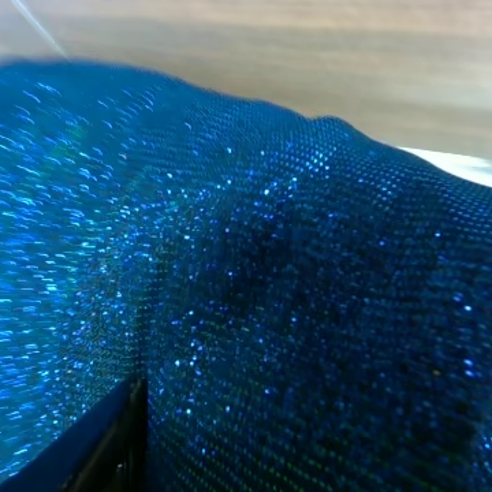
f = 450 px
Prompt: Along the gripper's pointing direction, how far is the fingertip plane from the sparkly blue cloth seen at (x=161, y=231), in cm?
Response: 3.3 cm.

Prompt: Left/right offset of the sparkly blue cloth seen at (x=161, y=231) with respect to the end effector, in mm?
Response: Left by 16 mm.

